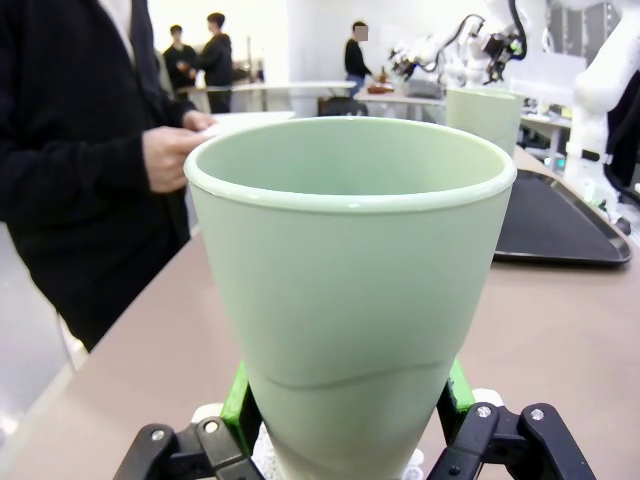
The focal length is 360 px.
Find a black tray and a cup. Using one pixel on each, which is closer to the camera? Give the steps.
Black tray: pixel (550, 227), depth ≈ 42.2 cm
Cup: pixel (352, 229), depth ≈ 5.5 cm
Depths: 5.5 < 42.2
Answer: cup
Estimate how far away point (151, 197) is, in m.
0.51
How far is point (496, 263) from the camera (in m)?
0.35
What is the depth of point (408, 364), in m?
0.08
